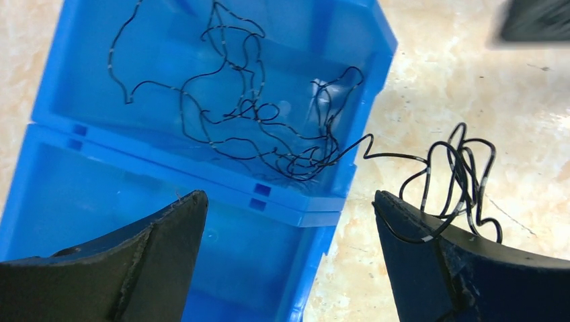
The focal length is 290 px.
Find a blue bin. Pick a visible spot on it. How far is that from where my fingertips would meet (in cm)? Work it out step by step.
Where the fingertips would meet: at (289, 198), depth ≈ 14.9 cm
Blue bin: at (329, 38), depth ≈ 25.0 cm
Ahead = object depth - fingertip depth = 25.0 - 14.9 = 10.1 cm
Right of the fingertips ≈ 3.5 cm
Down from the fingertips ≈ -12.5 cm
Straight-line distance = √(ahead² + right² + down²) = √(10.1² + 3.5² + (-12.5)²) = 16.4 cm
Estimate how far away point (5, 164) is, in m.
0.322
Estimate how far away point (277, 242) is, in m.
0.308
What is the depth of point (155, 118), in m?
0.300
